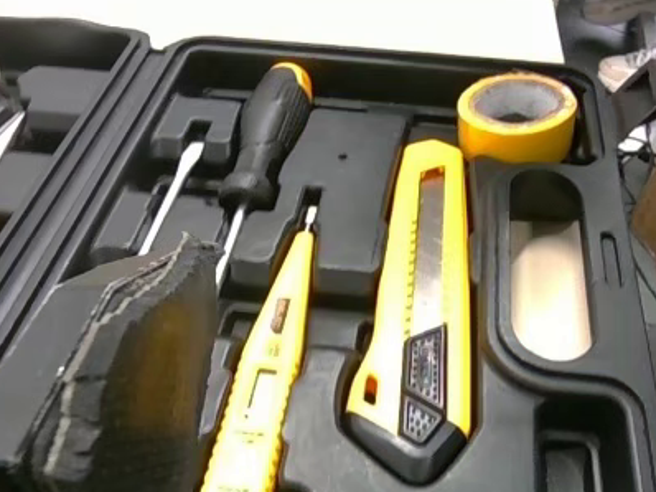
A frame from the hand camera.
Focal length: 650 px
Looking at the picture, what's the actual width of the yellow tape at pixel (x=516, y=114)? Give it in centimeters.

about 4.5 cm

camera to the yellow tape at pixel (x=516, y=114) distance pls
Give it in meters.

about 0.258 m

